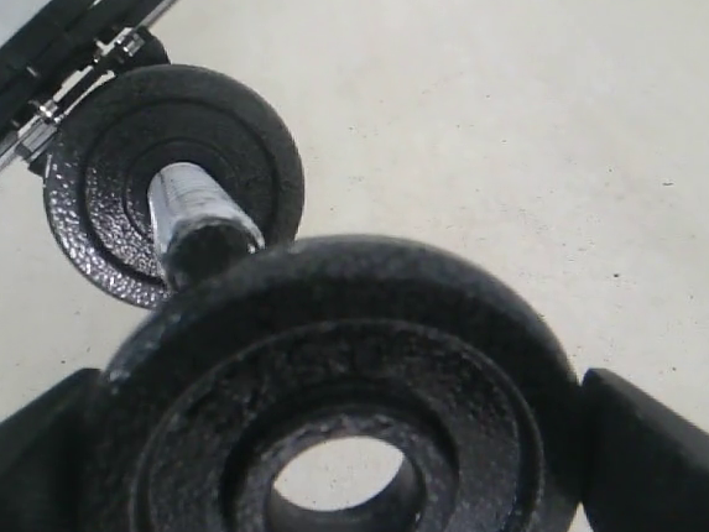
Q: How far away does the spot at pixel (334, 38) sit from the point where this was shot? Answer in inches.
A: Relative to the camera, the spot at pixel (334, 38) sits at a depth of 20.3 in.
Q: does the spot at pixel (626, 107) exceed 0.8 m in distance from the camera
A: No.
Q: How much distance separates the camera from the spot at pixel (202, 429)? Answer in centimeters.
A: The spot at pixel (202, 429) sits 10.3 cm from the camera.
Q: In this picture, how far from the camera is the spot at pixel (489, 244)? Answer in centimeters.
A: The depth of the spot at pixel (489, 244) is 34.2 cm.
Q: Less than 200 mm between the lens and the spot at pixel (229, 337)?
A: Yes.
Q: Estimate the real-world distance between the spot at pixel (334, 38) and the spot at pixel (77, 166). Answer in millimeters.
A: A straight line from the spot at pixel (334, 38) to the spot at pixel (77, 166) would be 363 mm long.
